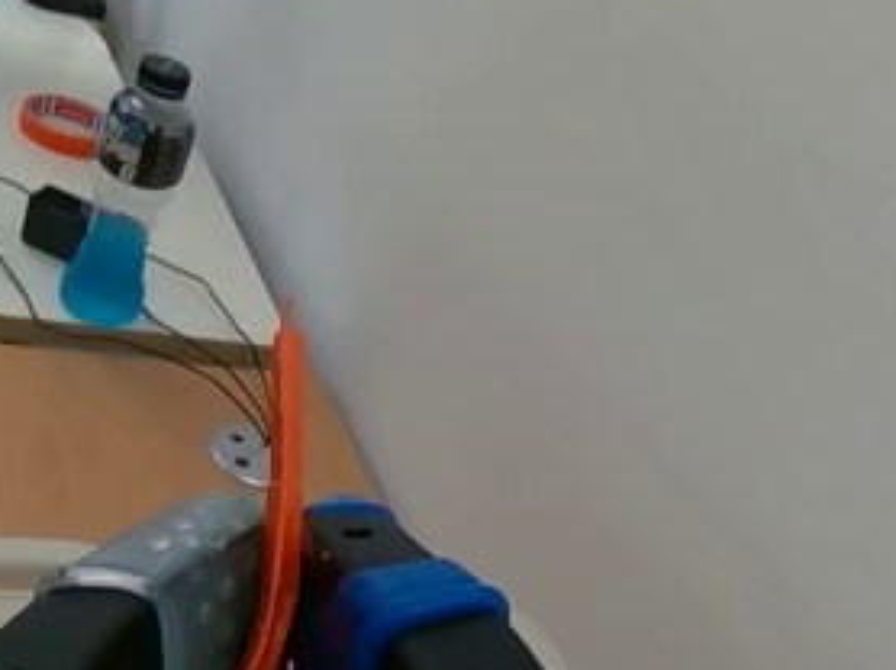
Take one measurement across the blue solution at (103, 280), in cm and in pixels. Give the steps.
Physical span ≈ 8.8 cm
Edges: (101, 323), (107, 214)
Span in the image = sqrt((107 - 101)^2 + (323 - 214)^2) = 109 px
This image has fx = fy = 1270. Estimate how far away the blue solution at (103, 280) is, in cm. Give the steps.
Distance from the camera = focal length * physical span / span in the image = 1270 * 8.8 / 109 = 102.5 cm
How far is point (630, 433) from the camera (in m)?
0.79
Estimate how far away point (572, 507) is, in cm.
83.4
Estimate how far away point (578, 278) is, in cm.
83.2
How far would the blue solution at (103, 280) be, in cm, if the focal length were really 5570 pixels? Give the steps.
Distance from the camera = focal length * physical span / span in the image = 5570 * 8.8 / 109 = 449.7 cm
